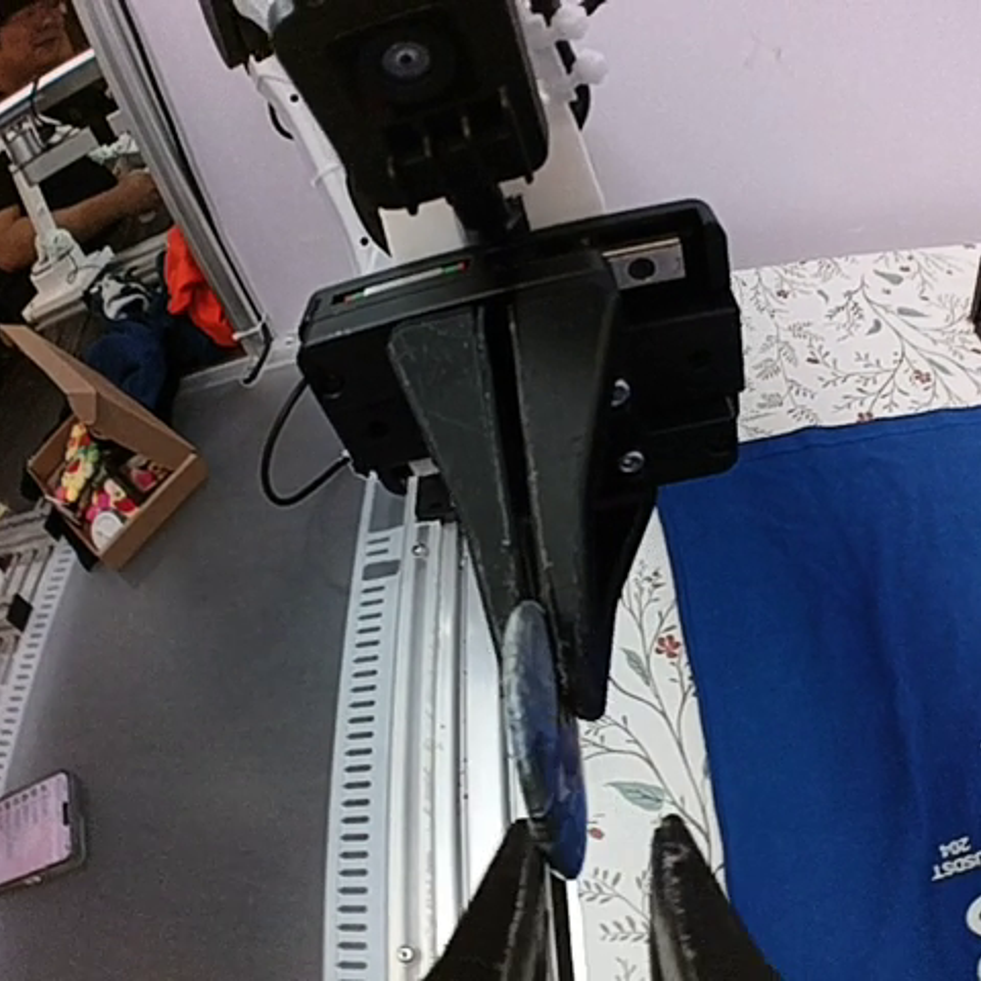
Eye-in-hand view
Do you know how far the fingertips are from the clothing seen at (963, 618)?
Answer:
The gap is 369 millimetres.
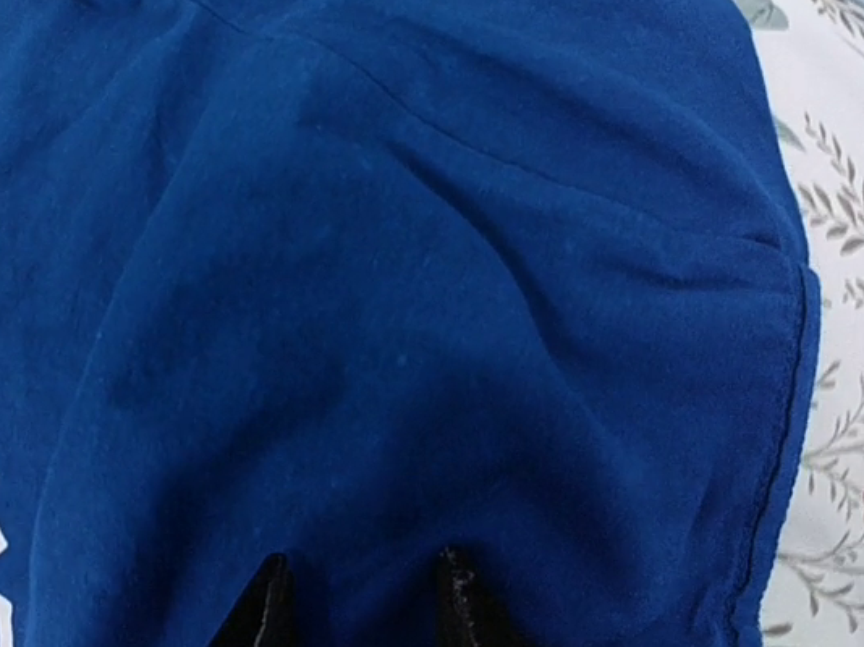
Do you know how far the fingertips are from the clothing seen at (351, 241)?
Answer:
The gap is 63 millimetres.
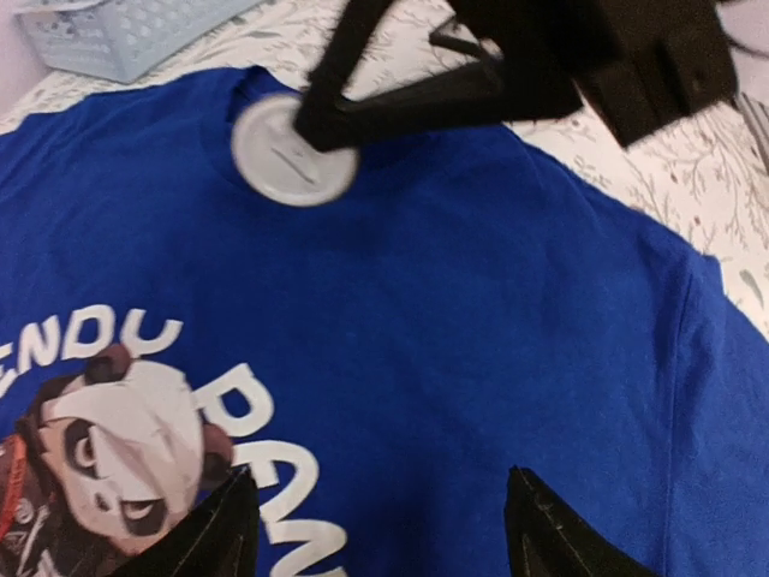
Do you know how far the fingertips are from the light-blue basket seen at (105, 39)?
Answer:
The gap is 341 millimetres.
